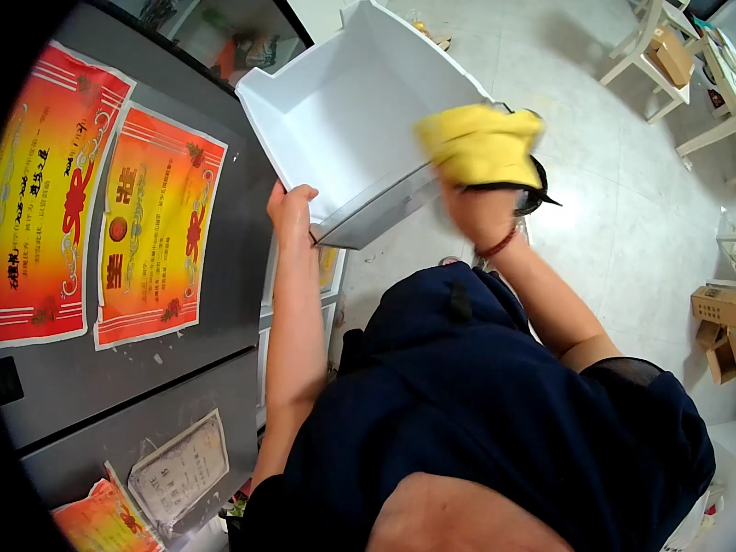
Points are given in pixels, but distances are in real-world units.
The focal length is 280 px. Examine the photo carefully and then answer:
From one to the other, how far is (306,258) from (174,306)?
0.230 m

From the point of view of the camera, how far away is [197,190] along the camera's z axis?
35.2 cm

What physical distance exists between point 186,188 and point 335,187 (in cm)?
30.7

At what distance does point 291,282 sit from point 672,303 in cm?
205.1

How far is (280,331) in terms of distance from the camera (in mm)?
339

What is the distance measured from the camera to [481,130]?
252mm

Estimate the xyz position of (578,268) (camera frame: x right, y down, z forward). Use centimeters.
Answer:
(108.2, -4.3, 117.5)

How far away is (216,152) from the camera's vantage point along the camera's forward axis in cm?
36.5

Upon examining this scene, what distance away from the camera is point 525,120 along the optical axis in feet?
0.903

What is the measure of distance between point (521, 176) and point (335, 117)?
42.2cm

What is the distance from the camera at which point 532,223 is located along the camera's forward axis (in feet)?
3.920

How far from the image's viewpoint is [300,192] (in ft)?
1.161

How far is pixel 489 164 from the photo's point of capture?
9.88 inches

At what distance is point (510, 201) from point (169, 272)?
46.1cm

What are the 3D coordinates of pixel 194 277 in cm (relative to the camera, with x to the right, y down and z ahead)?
(-27.9, 0.2, 39.2)

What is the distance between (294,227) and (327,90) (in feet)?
1.260

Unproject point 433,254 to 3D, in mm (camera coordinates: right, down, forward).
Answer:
(364, -120, 1565)

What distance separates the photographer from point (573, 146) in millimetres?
1154
